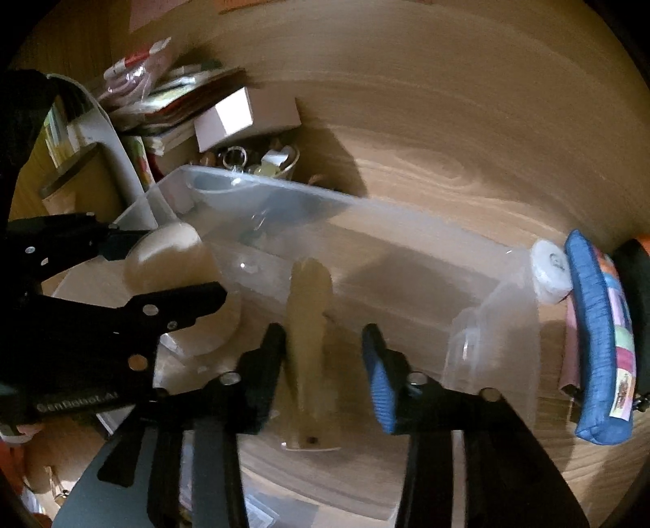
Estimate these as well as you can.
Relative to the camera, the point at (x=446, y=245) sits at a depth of 126mm.
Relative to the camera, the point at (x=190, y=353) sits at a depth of 145mm.
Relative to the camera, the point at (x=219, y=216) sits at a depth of 203mm.
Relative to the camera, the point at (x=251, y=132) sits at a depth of 179mm.
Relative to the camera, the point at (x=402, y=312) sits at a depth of 171mm.
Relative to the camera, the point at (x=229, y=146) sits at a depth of 191mm.
